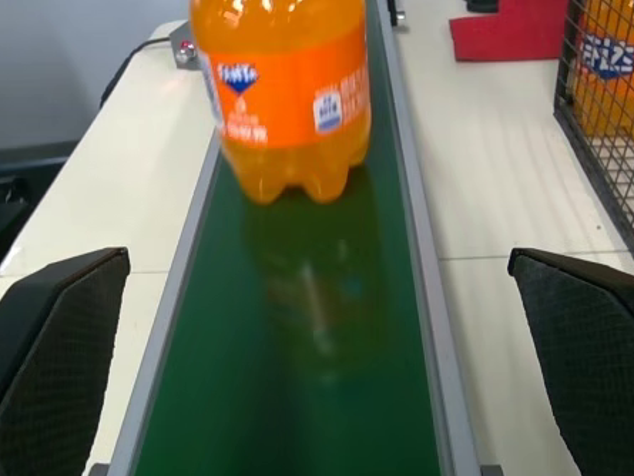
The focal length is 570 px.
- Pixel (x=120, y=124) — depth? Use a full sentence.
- Pixel (x=120, y=124) is at a depth of 48.0 cm.
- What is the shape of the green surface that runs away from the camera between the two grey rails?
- It is a long, flat, straight strip.
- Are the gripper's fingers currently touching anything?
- No, they are not.
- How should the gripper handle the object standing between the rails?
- Grip its sides gently and keep it upright.
